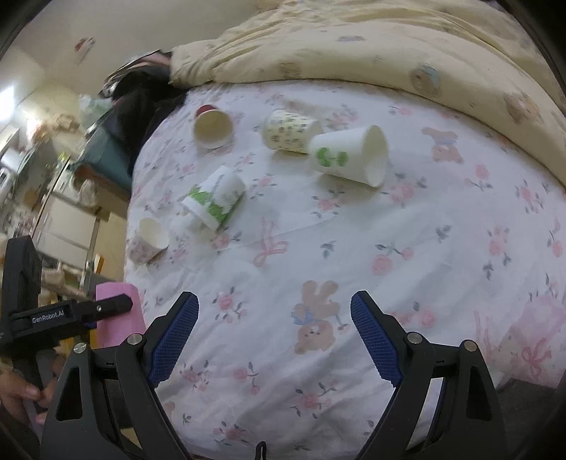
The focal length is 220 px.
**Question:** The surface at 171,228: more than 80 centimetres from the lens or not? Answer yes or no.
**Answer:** no

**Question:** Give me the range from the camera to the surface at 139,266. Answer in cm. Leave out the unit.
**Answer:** 37.5

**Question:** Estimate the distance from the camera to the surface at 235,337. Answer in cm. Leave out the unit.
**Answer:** 24.2

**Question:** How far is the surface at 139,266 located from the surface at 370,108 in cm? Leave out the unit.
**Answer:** 50.2

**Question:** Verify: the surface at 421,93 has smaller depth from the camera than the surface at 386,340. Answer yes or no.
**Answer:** no

